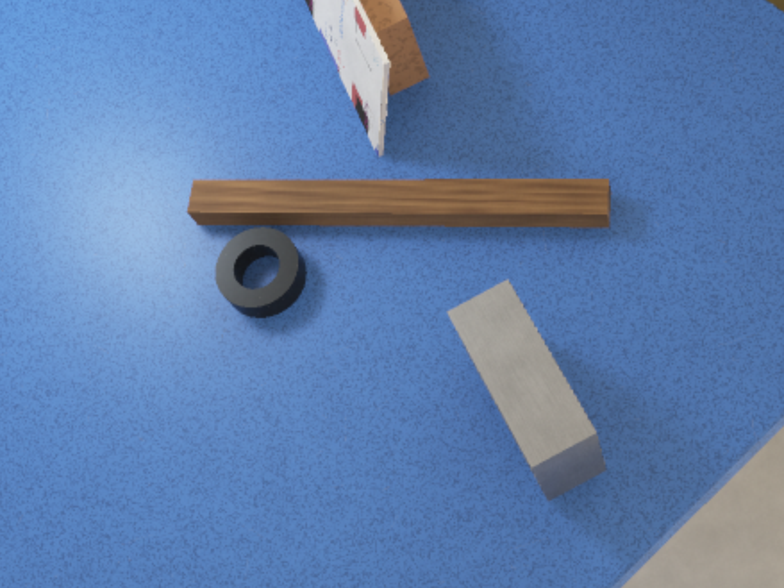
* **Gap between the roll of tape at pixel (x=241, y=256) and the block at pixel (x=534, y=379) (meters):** 0.13 m
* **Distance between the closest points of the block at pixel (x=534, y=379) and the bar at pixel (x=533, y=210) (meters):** 0.07 m
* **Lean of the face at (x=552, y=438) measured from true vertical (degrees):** 90°
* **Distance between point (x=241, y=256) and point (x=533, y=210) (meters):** 0.20 m
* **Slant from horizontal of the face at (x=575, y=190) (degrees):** 0°
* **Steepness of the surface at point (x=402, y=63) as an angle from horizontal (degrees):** 90°
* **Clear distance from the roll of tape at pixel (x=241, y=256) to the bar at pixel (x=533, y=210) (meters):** 0.01 m
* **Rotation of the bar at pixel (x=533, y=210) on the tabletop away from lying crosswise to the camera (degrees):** 7°
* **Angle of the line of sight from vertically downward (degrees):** 26°
